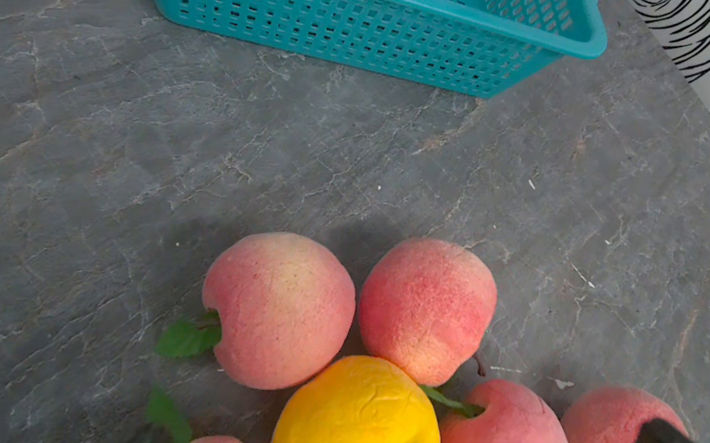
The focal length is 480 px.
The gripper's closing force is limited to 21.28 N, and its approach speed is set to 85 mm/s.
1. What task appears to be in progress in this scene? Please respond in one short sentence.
The task appears to involve picking up artificial fruit, possibly to place it in the basket.
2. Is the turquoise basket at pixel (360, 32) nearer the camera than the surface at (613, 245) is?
yes
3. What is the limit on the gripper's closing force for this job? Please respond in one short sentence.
The gripper's closing force is limited to 21.28 N.
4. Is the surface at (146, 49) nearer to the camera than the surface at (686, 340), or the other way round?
the surface at (146, 49)
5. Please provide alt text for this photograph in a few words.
Artificial fruit and a basket on grey marbled surface
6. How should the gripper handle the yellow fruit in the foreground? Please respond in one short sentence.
It should approach from above and close gently, taking care not to disturb the adjacent fruit.
